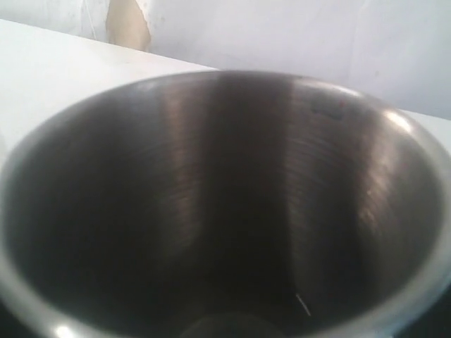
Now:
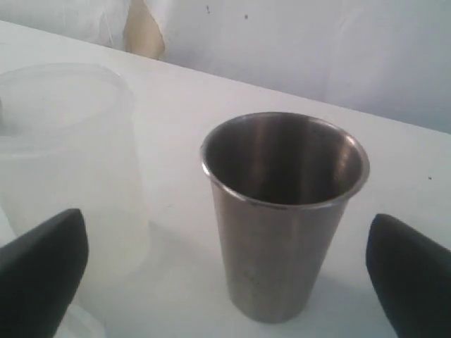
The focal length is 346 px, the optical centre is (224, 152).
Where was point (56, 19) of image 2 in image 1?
[37, 12]
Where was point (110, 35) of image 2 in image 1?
[92, 26]
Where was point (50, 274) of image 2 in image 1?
on the gripper
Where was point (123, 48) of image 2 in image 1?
[106, 40]
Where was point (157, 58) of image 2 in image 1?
[143, 51]
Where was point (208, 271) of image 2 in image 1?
out of view
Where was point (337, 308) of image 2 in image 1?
out of view
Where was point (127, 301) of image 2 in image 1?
out of view
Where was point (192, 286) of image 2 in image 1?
out of view
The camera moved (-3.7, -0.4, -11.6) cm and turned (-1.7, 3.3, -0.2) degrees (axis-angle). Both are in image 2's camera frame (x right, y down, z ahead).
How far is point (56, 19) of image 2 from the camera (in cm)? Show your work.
Match in image 1: (37, 12)
Lens distortion: small
Without the rotation = (37, 12) rotated by (1.7, -3.3, 0.2) degrees = (8, -6)
Disparity in x = 8 − 56 = -48 px
Pixels from centre = 8 − 224 = -216 px
Depth = (focal length × move right − pixels from centre × move ahead) / disparity = (346 × (-3.7) − (-216) × (-11.6)) / (-48) = (-1280.2 − 2505.6) / (-48) = -3785.8 / (-48) = 78.9 cm
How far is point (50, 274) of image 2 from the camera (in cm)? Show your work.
Match in image 1: it moves with the camera, so can't triangulate
Depth ≈ 9.8 cm
